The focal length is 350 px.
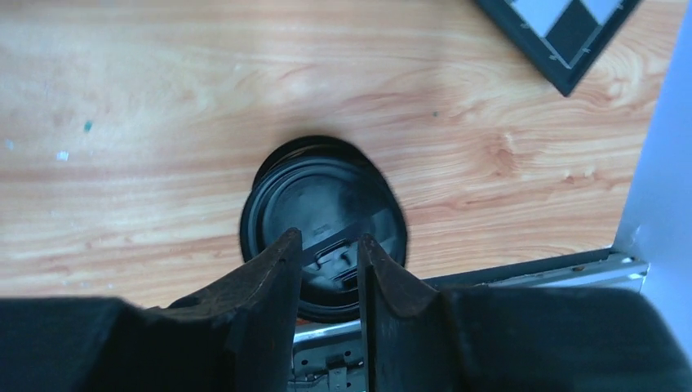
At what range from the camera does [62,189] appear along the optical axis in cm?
22.3

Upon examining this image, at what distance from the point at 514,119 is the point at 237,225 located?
0.24 m

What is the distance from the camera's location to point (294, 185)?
190 mm

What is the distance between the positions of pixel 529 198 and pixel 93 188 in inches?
13.75

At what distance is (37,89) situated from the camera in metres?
0.20

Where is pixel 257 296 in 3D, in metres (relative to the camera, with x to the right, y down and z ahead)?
(-0.019, 0.023, 0.080)

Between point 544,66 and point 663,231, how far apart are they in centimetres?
27.7

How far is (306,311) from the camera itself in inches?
7.99

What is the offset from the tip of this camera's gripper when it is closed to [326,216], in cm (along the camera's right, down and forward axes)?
(-0.3, -0.5, 4.6)

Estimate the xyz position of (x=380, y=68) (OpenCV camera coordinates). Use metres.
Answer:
(0.027, -0.089, 0.246)

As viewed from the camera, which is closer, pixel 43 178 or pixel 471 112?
pixel 43 178

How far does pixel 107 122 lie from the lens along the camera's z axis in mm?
216

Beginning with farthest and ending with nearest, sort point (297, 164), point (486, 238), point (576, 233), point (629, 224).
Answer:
point (629, 224), point (576, 233), point (486, 238), point (297, 164)

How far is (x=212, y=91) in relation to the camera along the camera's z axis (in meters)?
0.22

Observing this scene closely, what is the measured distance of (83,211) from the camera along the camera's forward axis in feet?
0.76

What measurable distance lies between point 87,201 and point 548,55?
0.34 meters

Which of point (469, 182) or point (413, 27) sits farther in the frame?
point (469, 182)

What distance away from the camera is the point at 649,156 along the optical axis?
0.37m

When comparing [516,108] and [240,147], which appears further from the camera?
[516,108]

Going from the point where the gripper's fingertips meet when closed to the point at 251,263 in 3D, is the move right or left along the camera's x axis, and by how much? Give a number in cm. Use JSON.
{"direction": "left", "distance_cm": 2.1}

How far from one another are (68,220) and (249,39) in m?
0.17

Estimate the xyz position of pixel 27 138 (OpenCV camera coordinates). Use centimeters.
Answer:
(-18.9, -3.3, 20.8)

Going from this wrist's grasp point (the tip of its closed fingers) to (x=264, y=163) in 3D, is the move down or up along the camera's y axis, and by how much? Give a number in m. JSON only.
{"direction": "up", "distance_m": 0.039}

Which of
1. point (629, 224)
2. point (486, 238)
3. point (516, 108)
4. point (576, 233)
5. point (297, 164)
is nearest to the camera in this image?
point (297, 164)

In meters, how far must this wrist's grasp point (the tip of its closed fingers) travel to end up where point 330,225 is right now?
0.05

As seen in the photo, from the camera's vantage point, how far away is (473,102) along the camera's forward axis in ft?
0.90

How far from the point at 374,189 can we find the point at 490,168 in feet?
0.50
